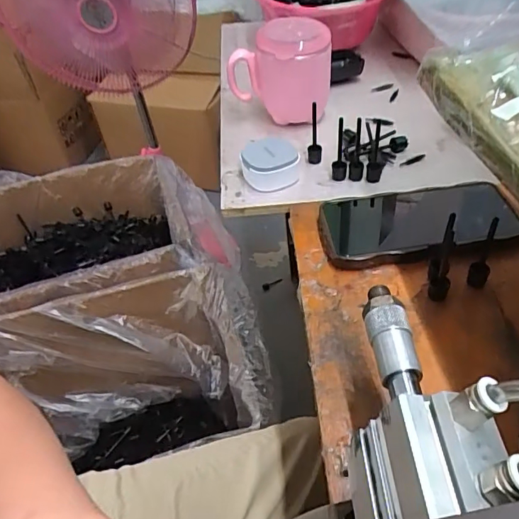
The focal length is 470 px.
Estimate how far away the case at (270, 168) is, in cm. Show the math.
Endpoints: (240, 164), (300, 164)
True span ≈ 6.0 cm
Span in the image = 300 - 240 = 60 px
Depth = focal length * true span / span in the image = 470 * 6.0 / 60 = 47.0 cm
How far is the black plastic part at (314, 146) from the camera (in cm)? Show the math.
Endpoints: (314, 102), (314, 164)
True span ≈ 6.3 cm
Span in the image = 164 - 102 = 62 px
Depth = focal length * true span / span in the image = 470 * 6.3 / 62 = 47.8 cm
